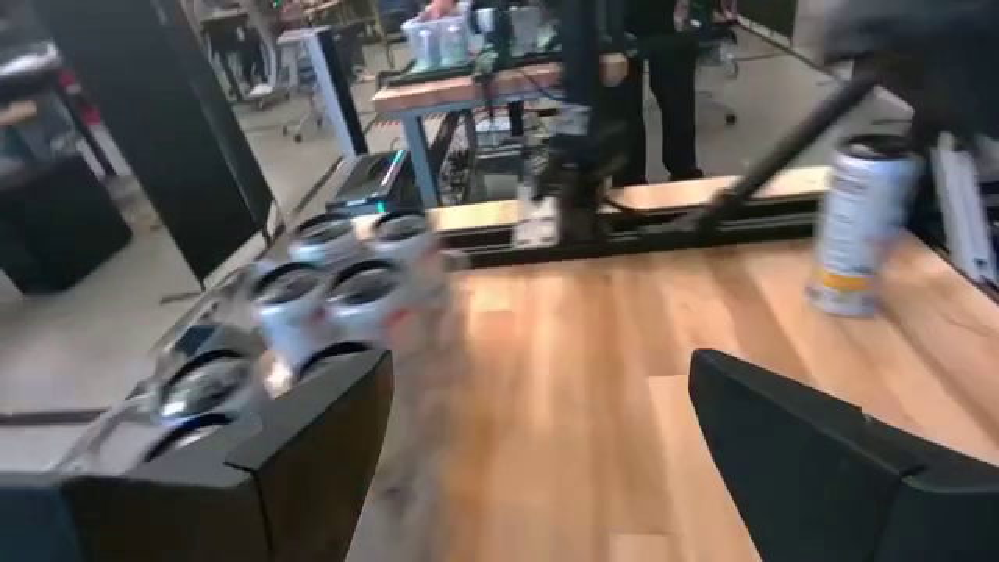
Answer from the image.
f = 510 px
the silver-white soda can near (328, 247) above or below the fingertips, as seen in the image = above
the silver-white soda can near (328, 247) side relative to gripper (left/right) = left
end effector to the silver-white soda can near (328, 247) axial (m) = 0.287
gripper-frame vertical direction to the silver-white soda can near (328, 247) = down
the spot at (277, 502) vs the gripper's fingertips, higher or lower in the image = lower
